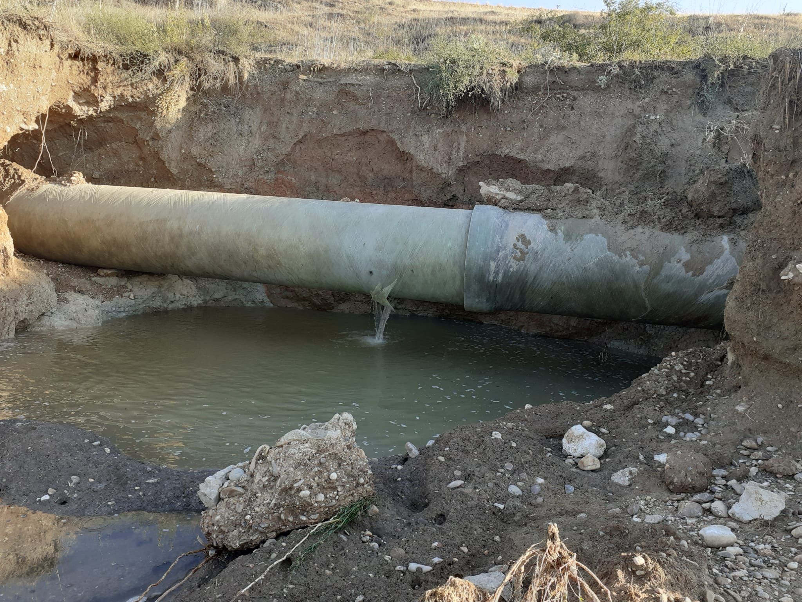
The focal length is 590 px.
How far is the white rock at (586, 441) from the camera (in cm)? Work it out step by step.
Opposite edges: (561, 443), (606, 443)
Real size ≈ 25.5 cm
Size in the image = 606 - 561 = 45 px
Depth = focal length * real size / size in the image = 590 * 25.5 / 45 = 334.3 cm
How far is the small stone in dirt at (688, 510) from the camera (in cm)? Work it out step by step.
Opposite edges: (677, 511), (703, 511)
Real size ≈ 12.0 cm
Size in the image = 703 - 677 = 26 px
Depth = focal length * real size / size in the image = 590 * 12.0 / 26 = 272.3 cm
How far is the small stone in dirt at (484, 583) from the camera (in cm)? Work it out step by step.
Opposite edges: (465, 579), (503, 573)
Real size ≈ 14.4 cm
Size in the image = sqrt((503 - 465)^2 + (579 - 573)^2) = 38 px
Depth = focal length * real size / size in the image = 590 * 14.4 / 38 = 223.6 cm
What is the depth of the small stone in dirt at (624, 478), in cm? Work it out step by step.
Opposite edges: (611, 476), (635, 476)
Real size ≈ 12.7 cm
Size in the image = 635 - 611 = 24 px
Depth = focal length * real size / size in the image = 590 * 12.7 / 24 = 312.2 cm
